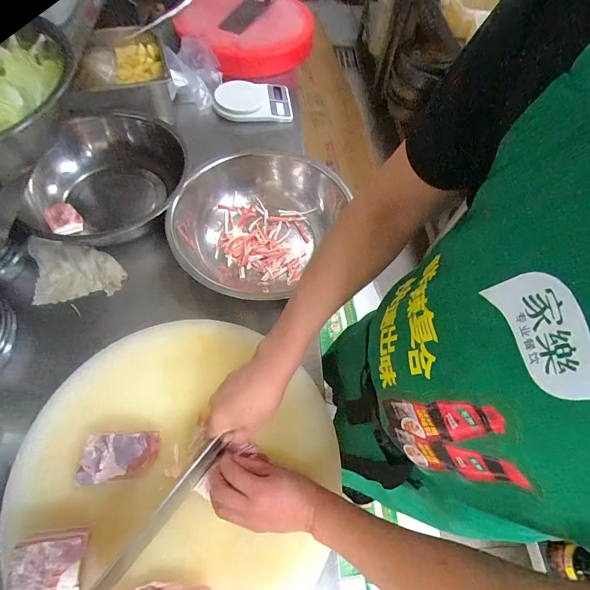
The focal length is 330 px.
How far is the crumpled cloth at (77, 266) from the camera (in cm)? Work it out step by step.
Edges: (38, 275), (127, 275)
True span ~ 18.2 cm
Span in pixels = 127 - 38 = 89 px
Depth = focal length * true span / span in pixels = 330 * 18.2 / 89 = 67.5 cm
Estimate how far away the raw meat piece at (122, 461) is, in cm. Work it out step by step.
Edges: (78, 461), (158, 454)
True span ~ 11.2 cm
Span in pixels = sqrt((158 - 78)**2 + (461 - 454)**2) = 80 px
Depth = focal length * true span / span in pixels = 330 * 11.2 / 80 = 46.2 cm
